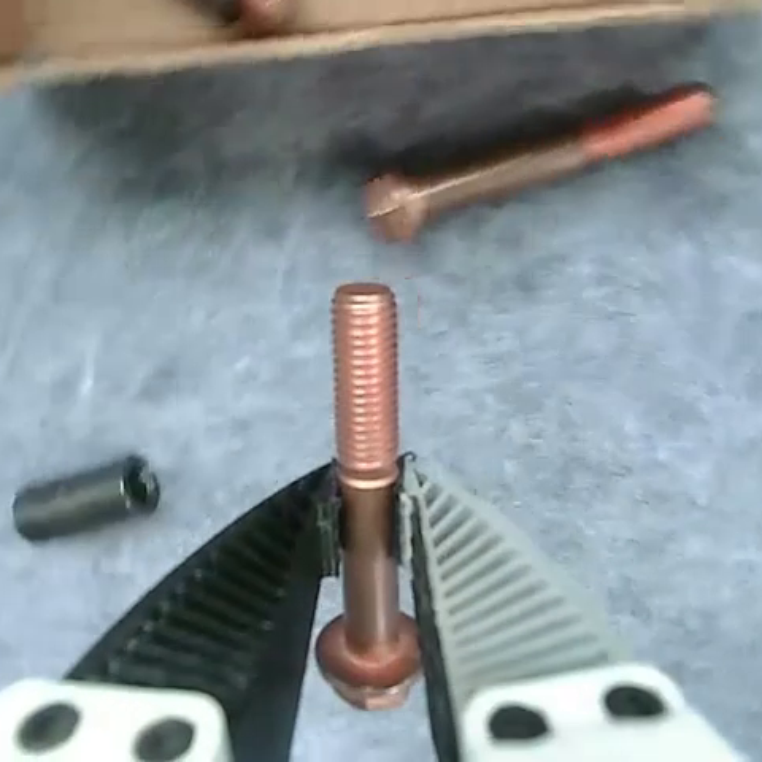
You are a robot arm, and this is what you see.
- Let's figure out how wide the spare sleeve near 86,496 is.
- 16mm
- Is the loose bolt near 538,154 nearer the camera than the spare sleeve near 86,496, or is it the reverse?
- the loose bolt
